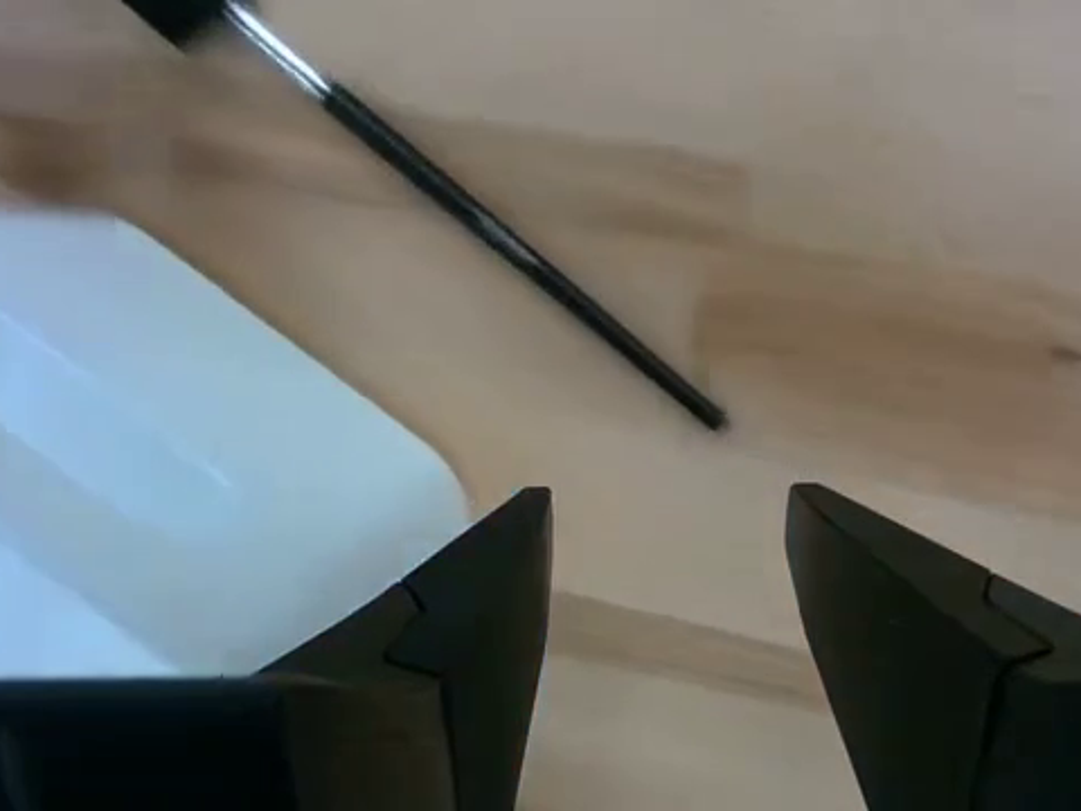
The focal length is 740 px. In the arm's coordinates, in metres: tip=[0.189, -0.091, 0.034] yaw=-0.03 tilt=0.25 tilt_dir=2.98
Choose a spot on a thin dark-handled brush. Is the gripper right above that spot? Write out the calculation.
Thin dark-handled brush: pixel (489, 233)
Spot straight below the gripper: (721, 421)
Offset right in the image ≈ -0.049 m
Offset up in the image ≈ 0.037 m
Image right, in the arm's axes = (cos(yaw), sin(yaw)) = (cos(-0.03), sin(-0.03)) = (1.000, -0.030)
Image up, in the arm's axes = (-sin(yaw), cos(yaw)) = (0.030, 1.000)
Move = offset right · image right + offset up · image up = -0.049 · (1.000, -0.030) + 0.037 · (0.030, 1.000) = (-0.048, 0.038) m
Goal = tip + move = (0.189, -0.091) + (-0.048, 0.038) = (0.141, -0.053) m
Distance to move = √((-0.048)² + 0.038²) = 0.061 m
Lined up (within 0.02 m)? 0.061 ≥ 0.02, so no
